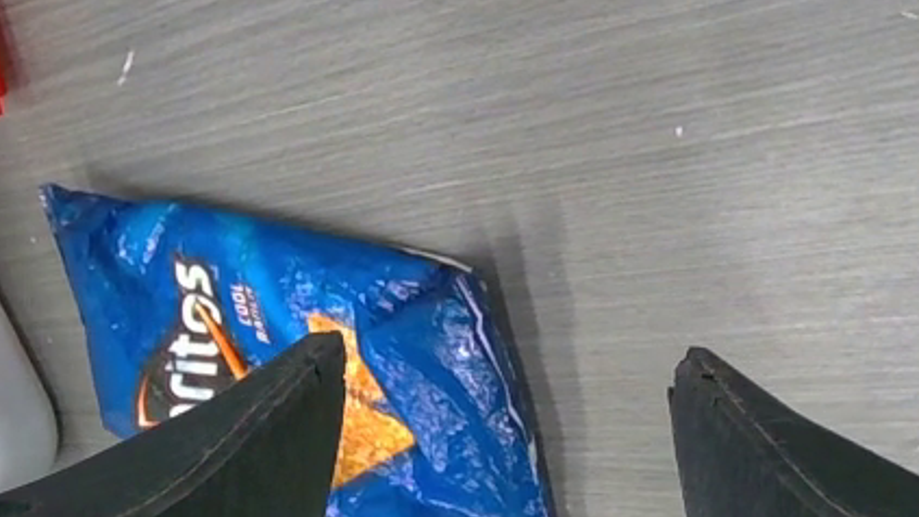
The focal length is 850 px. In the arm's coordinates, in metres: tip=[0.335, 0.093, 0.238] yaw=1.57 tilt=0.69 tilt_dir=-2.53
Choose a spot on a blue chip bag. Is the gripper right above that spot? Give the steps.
Blue chip bag: pixel (192, 294)
Going straight down, the gripper lands at: (752, 143)
Error right in the image ~ -0.289 m
Error up in the image ~ -0.105 m
Image right, in the arm's axes = (cos(yaw), sin(yaw)) = (cos(1.57), sin(1.57)) = (0.001, 1.000)
Image up, in the arm's axes = (-sin(yaw), cos(yaw)) = (-1.000, 0.001)
Move = error right * image right + error up * image up = -0.289 * (0.001, 1.000) + (-0.105) * (-1.000, 0.001) = (0.105, -0.289) m
New position = tip + move = (0.335, 0.093) + (0.105, -0.289) = (0.440, -0.196) m
Length of the move = sqrt(0.105**2 + (-0.289)**2) = 0.307 m
Lined up (within 0.02 m)? 0.307 >= 0.02, so no
